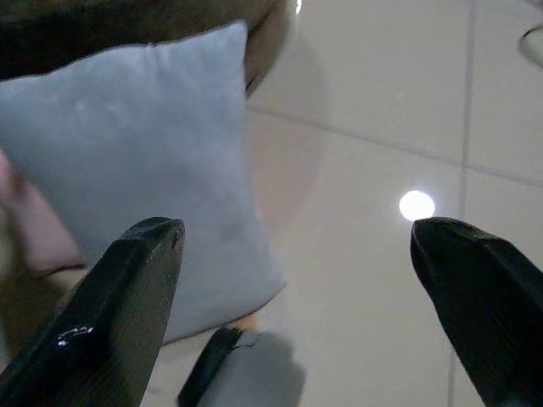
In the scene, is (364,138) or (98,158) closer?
(98,158)

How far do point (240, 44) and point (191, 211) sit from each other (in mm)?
183

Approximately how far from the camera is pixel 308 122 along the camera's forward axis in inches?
29.23

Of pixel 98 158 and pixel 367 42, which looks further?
pixel 367 42

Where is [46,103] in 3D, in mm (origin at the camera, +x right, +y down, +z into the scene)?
(-203, -88, 315)

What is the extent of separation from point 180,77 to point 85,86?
8.7cm

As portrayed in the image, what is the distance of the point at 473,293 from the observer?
7.5 cm

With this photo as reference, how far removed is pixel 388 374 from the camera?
52.4 centimetres

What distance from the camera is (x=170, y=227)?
0.09 meters

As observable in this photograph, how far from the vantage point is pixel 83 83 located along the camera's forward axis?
0.32 m

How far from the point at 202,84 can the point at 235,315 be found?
1.009 ft

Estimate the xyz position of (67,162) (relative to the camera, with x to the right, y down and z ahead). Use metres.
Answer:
(-0.190, -0.035, 0.324)

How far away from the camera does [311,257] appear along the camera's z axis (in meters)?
0.60

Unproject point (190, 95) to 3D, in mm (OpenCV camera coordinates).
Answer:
(-78, -102, 338)

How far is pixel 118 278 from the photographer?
6.5cm

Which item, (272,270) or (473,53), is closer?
(272,270)

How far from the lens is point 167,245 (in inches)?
3.42

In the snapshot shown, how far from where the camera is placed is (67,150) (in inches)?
12.67

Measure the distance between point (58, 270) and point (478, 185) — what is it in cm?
77.5

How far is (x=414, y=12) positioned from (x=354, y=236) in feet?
2.15

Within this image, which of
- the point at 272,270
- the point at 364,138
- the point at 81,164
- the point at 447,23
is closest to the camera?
the point at 81,164

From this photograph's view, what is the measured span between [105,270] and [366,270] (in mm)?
569

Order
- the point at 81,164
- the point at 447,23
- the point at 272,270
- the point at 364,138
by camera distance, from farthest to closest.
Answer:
the point at 447,23
the point at 364,138
the point at 272,270
the point at 81,164
